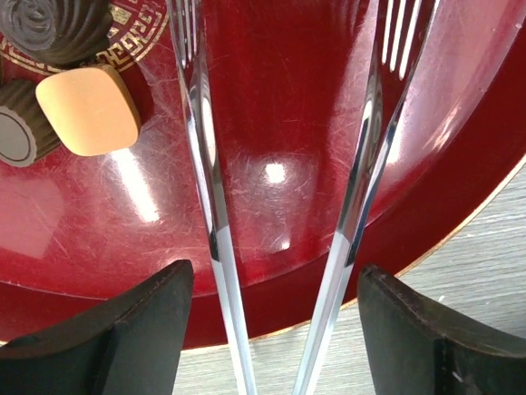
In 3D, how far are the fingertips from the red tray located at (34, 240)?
104 mm.
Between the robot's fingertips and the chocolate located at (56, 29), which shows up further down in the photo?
The robot's fingertips.
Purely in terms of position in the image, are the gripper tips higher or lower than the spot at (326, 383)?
Higher.
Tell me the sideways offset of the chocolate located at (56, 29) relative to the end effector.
Left by 55 mm.
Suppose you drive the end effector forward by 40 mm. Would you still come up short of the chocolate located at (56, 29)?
No.
